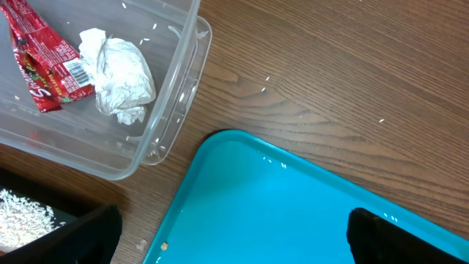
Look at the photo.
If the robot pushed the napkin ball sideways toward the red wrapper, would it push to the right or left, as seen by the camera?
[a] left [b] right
a
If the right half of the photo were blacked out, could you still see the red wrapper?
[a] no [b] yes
b
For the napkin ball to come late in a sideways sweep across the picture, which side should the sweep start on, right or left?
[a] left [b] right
b
